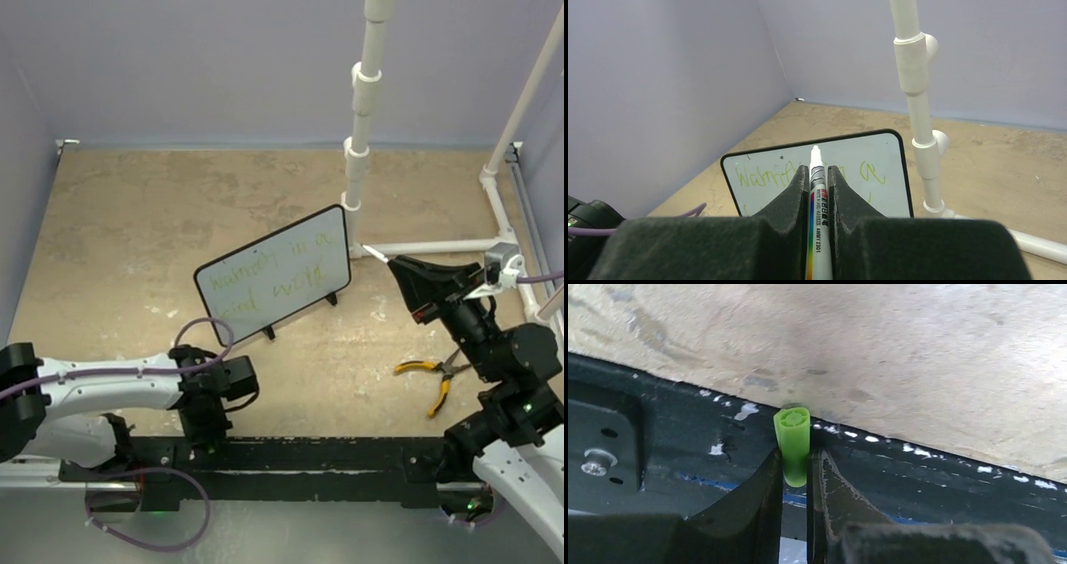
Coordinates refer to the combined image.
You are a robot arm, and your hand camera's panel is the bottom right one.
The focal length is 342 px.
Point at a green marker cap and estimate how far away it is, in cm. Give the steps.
Pixel: (793, 439)
Edge pixels: (780, 450), (810, 444)
Size in the image = √((810 − 780)² + (450 − 444)²) = 31 px
Physical size ≈ 1.2 cm
Depth = focal length × physical size / size in the image = 342 × 1.2 / 31 = 13.2 cm
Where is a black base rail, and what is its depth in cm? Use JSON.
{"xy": [954, 472], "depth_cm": 15.6}
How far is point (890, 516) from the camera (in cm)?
19.0
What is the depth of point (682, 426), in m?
0.141
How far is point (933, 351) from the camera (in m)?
0.108
